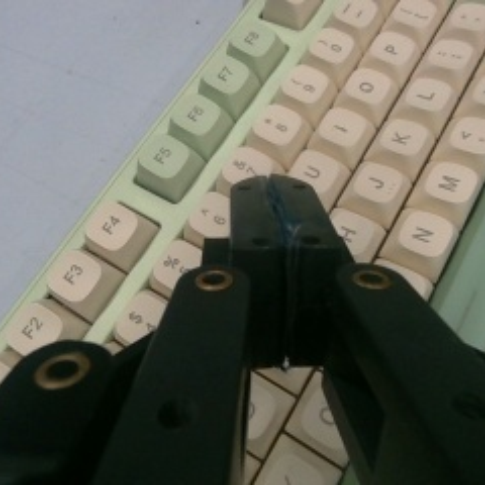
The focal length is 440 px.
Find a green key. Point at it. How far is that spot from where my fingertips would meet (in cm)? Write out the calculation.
Where the fingertips would meet: pixel (264, 223), depth ≈ 10.8 cm
Green key: pixel (170, 164), depth ≈ 14.4 cm
Forward = object depth − fingertip depth = 14.4 − 10.8 = 3.6 cm
Right of the fingertips ≈ -2.9 cm
Down from the fingertips ≈ -2.1 cm
Straight-line distance = √(forward² + right² + down²) = √(3.6² + (-2.9)² + (-2.1)²) = 5.1 cm
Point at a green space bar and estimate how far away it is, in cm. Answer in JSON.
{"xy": [471, 298], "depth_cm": 11.7}
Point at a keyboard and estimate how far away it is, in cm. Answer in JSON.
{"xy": [441, 108], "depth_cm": 14.1}
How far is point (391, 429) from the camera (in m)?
0.060
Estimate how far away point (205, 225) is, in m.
0.135
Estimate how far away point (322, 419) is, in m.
0.110
